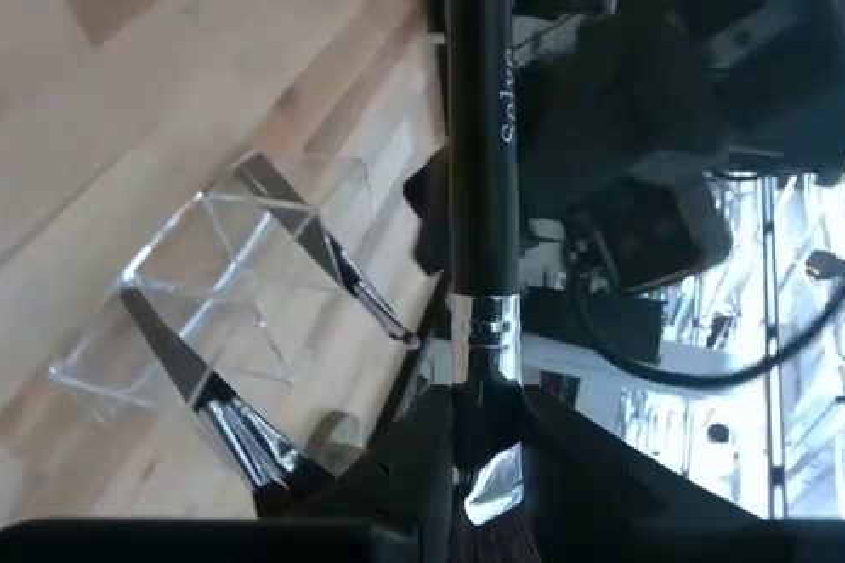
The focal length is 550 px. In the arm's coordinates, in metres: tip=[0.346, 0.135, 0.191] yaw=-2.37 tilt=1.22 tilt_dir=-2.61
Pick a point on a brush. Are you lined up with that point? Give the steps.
Brush: pixel (488, 364)
Spot straight below the gripper: left of the picture
Gap right in the picture ≈ -0.002 m
Gap up in the picture ≈ 0.012 m
Picture right, in the arm's axes = (cos(yaw), sin(yaw)) = (cos(-2.37), sin(-2.37)) = (-0.717, -0.697)
Picture up, in the arm's axes = (-sin(yaw), cos(yaw)) = (0.697, -0.717)
Move = gap right · picture right + gap up · picture up = -0.002 · (-0.717, -0.697) + 0.012 · (0.697, -0.717) = (0.010, -0.007) m
Target = tip + move = (0.346, 0.135) + (0.010, -0.007) = (0.356, 0.128) m
Distance to move = √(0.010² + (-0.007)²) = 0.012 m
Lined up (within 0.02 m)? 0.012 < 0.02, so yes
